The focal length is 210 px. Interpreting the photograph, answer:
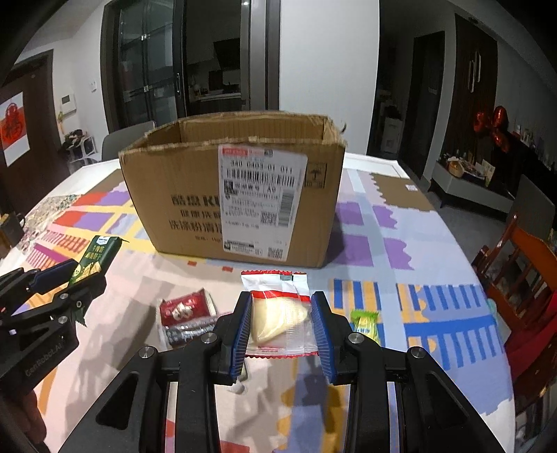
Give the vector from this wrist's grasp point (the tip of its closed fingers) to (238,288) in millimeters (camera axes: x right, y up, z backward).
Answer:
(-50, -18, -105)

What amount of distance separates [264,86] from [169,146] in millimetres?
1363

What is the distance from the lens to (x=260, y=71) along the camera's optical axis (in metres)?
1.108

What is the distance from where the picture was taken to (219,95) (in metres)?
2.748

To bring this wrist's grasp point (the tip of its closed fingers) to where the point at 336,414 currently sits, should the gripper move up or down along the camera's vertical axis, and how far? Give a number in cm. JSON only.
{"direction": "down", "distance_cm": 11.0}

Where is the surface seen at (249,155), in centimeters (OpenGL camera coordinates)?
(-2.7, 6.9, -16.5)

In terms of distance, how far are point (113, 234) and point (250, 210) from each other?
29.3cm

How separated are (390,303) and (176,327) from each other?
0.228 meters

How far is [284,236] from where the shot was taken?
221 millimetres

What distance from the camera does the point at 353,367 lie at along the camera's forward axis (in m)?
0.062

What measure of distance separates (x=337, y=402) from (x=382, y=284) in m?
0.147

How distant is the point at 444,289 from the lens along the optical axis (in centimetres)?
22.5

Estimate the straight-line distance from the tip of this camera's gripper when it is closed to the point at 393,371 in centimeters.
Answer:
8.1

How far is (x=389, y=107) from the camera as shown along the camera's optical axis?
270.7cm

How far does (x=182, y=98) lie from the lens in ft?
4.003

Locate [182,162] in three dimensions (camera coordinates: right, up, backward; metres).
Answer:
(-0.091, 0.070, -0.173)

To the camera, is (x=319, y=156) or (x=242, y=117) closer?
(x=319, y=156)

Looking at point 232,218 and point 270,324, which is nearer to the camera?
point 270,324

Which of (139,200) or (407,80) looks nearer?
(139,200)

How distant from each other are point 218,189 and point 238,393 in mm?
185

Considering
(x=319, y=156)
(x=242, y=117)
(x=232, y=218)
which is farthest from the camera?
(x=242, y=117)

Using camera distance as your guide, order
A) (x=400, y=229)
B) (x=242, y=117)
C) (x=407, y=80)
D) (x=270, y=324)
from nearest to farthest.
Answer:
(x=270, y=324), (x=242, y=117), (x=400, y=229), (x=407, y=80)

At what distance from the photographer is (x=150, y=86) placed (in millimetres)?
1158

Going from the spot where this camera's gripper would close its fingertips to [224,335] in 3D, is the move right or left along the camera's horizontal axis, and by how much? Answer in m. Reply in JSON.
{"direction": "left", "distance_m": 0.023}

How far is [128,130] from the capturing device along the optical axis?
0.709 metres

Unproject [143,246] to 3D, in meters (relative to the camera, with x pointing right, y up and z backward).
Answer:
(-0.212, -0.010, -0.281)

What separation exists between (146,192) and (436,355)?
0.362 metres
